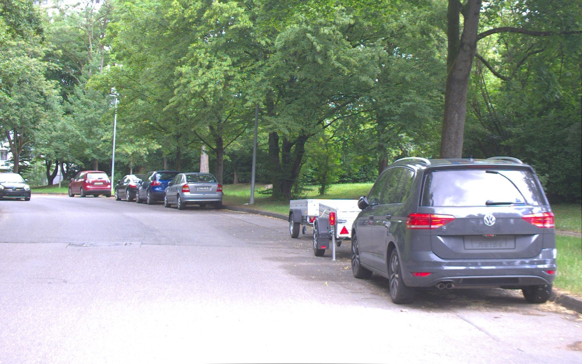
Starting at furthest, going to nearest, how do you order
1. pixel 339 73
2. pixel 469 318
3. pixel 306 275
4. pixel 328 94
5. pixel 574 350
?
pixel 328 94 → pixel 339 73 → pixel 306 275 → pixel 469 318 → pixel 574 350

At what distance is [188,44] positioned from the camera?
3821 centimetres

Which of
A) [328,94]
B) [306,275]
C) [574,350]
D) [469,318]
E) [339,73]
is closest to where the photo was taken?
[574,350]

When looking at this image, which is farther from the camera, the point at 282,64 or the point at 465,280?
the point at 282,64

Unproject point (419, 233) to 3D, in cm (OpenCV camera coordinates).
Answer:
(139, 58, 1109)

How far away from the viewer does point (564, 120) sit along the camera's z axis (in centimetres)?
3988

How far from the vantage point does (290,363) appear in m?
8.20

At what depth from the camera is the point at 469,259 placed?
35.6ft

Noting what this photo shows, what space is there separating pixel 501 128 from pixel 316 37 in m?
12.8

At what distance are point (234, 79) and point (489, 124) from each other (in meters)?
9.90

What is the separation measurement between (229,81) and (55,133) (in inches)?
1834

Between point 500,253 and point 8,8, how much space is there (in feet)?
79.5

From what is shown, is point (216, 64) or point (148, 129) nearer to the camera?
point (216, 64)

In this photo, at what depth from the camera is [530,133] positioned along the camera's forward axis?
37947 millimetres

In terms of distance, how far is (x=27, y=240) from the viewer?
21.1 m

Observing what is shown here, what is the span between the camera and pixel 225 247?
19770mm

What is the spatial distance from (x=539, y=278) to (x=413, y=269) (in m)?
1.31

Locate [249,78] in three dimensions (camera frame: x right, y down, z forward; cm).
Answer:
(-138, -348, 3628)

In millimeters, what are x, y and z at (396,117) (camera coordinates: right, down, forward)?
(3718, -2097, 36095)

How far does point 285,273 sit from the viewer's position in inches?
590

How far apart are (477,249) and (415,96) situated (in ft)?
82.5

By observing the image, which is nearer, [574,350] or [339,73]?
[574,350]

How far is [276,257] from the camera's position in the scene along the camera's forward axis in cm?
1770
